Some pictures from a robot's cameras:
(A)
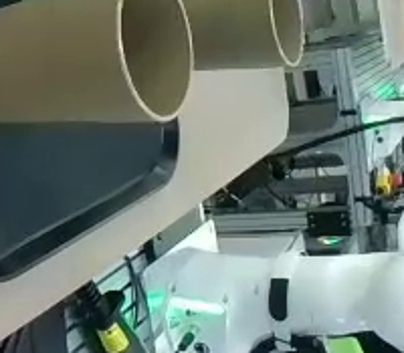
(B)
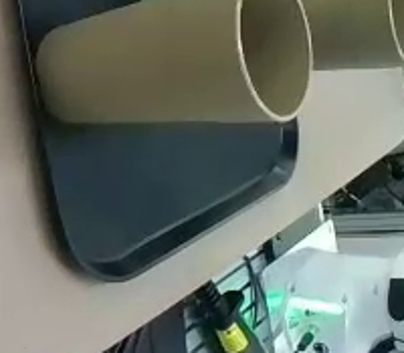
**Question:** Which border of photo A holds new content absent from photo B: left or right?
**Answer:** Right

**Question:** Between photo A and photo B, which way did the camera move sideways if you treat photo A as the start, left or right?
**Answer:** Left

